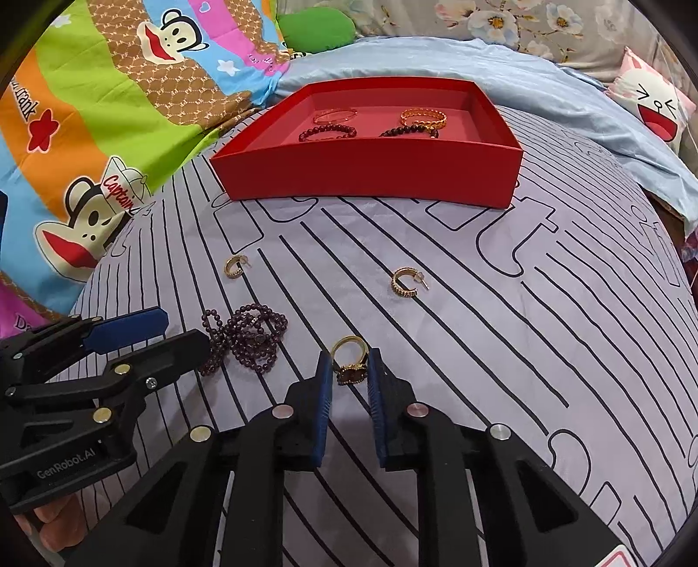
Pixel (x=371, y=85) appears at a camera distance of 0.295 m.
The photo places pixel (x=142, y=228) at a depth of 0.246 m.
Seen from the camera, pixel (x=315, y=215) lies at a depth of 0.195 m.
